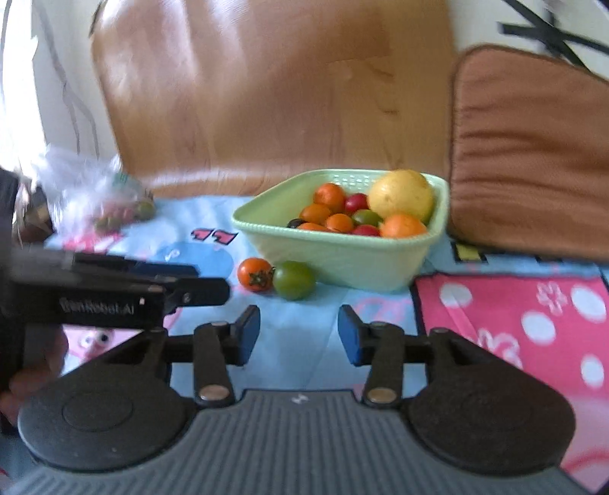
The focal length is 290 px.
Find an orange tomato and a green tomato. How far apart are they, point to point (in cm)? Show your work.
Orange tomato: pixel (255, 274), depth ≈ 21.6 cm
Green tomato: pixel (294, 280), depth ≈ 20.3 cm
Offset across the image ≈ 3.0 cm
Depth offset = 21.6 − 20.3 = 1.3 cm
Distance = √(offset across the image² + depth offset²) = √(3.0² + 1.3²) = 3.3 cm
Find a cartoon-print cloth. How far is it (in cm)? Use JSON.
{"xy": [514, 324], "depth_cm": 14.3}
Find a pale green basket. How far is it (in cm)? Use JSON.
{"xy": [343, 259], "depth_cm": 19.2}
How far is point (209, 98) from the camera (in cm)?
44.1
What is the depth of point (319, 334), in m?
0.178
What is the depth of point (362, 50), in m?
0.307
